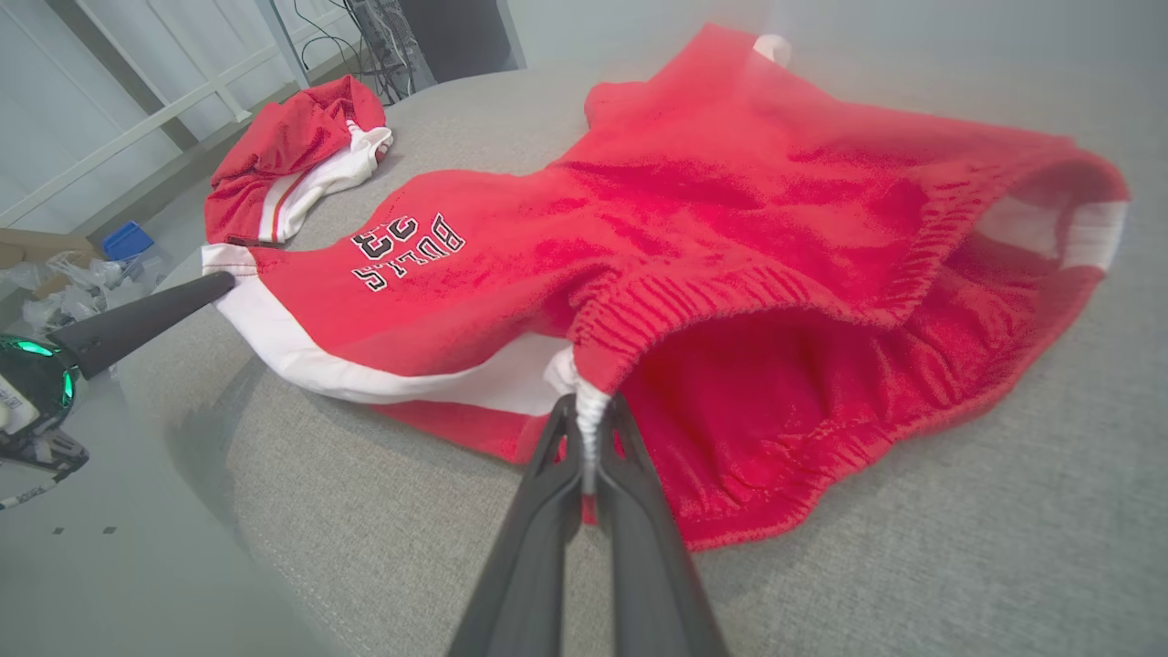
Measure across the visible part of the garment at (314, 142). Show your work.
Physical span: about 17.5 cm
Opposite edges: (206, 226), (376, 96)
Span in pixels = sqrt((376 - 206)^2 + (226 - 96)^2) = 214 px
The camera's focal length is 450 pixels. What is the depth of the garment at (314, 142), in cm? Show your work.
Distance from the camera = focal length * physical span / span in pixels = 450 * 17.5 / 214 = 36.8 cm
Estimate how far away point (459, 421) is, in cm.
18.7
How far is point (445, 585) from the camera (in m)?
0.164
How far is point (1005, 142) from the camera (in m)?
0.141
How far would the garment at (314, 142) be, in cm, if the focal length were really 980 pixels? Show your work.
Distance from the camera = focal length * physical span / span in pixels = 980 * 17.5 / 214 = 80.1 cm
